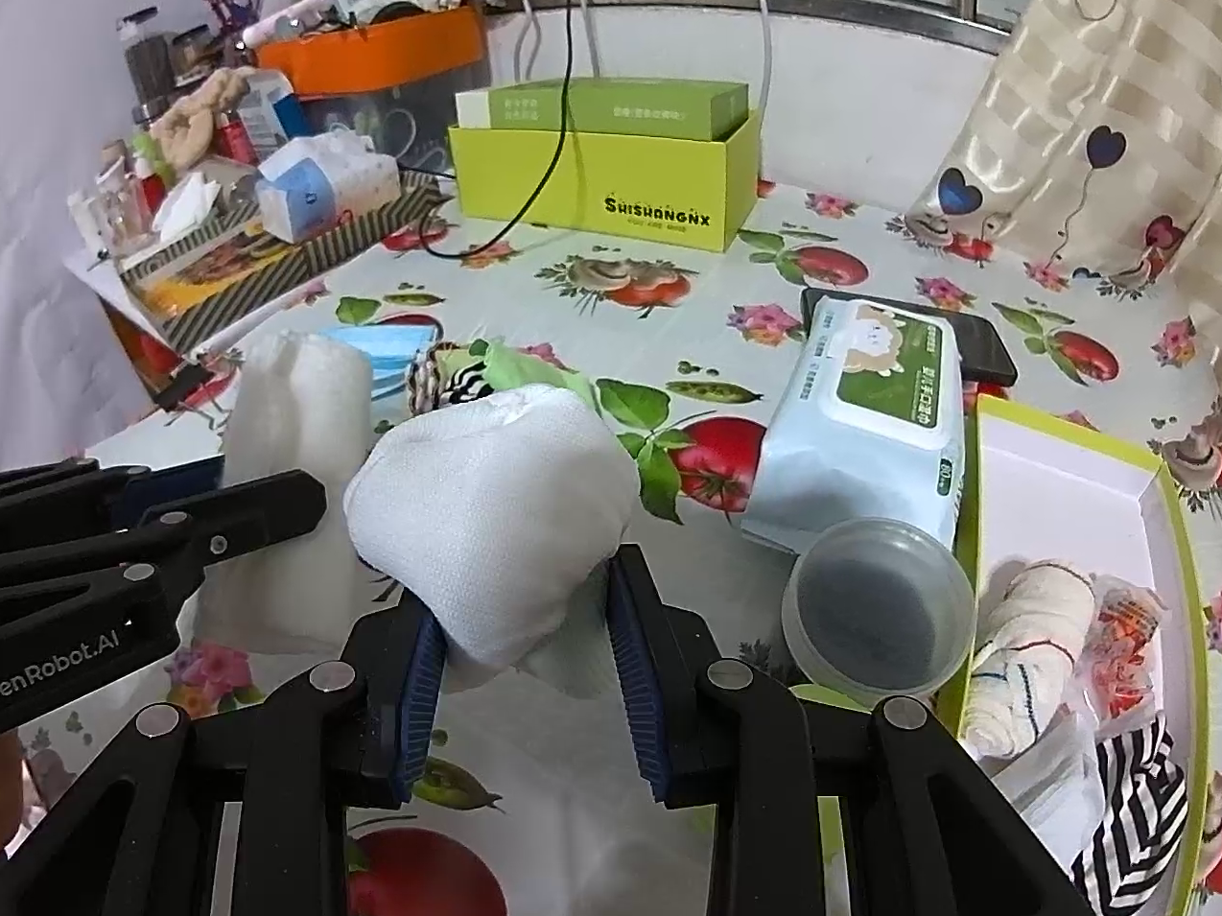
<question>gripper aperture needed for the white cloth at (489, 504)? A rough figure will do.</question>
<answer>5 centimeters</answer>
